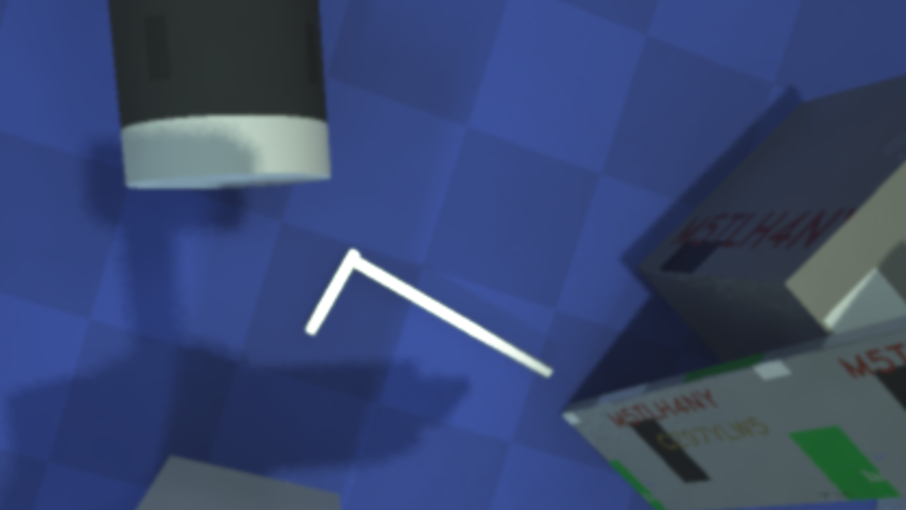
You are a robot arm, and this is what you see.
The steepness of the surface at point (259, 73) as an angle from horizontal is 24 deg.
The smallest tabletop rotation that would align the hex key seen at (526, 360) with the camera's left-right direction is 30 deg.
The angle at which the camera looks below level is 81 deg.
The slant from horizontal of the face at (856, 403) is 62 deg.
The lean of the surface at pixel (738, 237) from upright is 0 deg.
